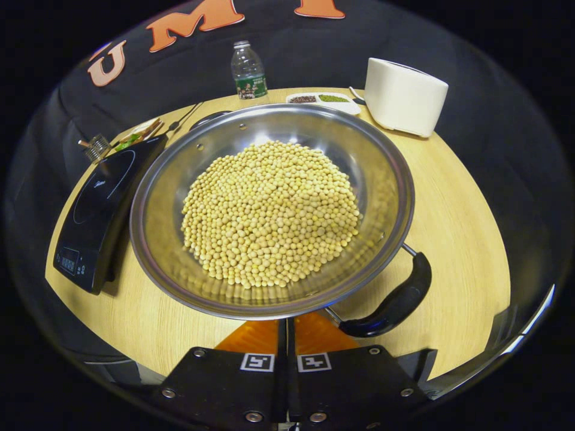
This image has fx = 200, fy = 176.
**Question:** Report the depth value at the spot at x=424, y=163. Answer in meters. Roughly is fine. Digits only.
**Answer:** 0.28

**Question:** Tell me the distance from the viewpoint to the spot at x=250, y=113. Answer in meters. Roughly is fine. Digits only.
**Answer:** 0.21

**Question:** how far away is the spot at x=427, y=197 from the camera in this shot
Answer in meters. Roughly is fine. Digits only.
**Answer:** 0.23

**Question:** How far into the scene is the spot at x=205, y=352, counting from the camera? Answer in meters. Roughly is fine. Digits only.
**Answer:** 0.06

**Question:** Seen from the camera, which is farther off, the spot at x=341, y=340 or the spot at x=141, y=345?
**Answer:** spot at x=141, y=345

